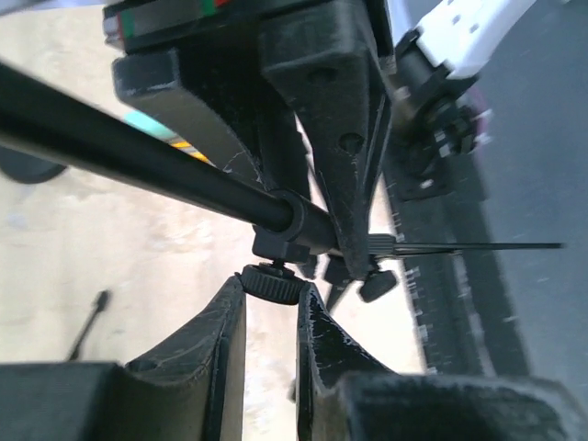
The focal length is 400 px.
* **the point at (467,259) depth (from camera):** 46.7 centimeters.
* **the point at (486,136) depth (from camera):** 52.2 centimeters.
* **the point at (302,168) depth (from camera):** 15.5 centimeters.
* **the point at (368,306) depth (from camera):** 45.5 centimeters.
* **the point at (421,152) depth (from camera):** 49.7 centimeters.
